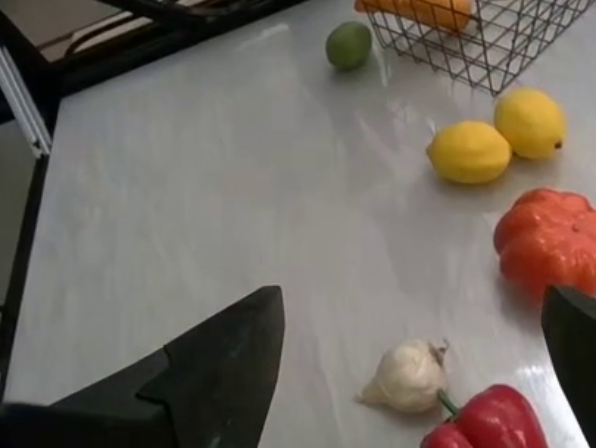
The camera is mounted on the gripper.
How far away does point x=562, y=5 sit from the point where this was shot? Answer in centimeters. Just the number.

49

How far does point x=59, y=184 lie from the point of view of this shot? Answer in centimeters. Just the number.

61

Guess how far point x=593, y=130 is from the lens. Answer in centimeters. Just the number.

39

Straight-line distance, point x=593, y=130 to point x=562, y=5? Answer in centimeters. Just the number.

19

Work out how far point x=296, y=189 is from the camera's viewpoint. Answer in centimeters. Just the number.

47

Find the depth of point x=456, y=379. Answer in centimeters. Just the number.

32

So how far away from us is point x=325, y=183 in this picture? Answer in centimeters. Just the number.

46

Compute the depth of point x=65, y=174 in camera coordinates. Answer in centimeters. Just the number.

62

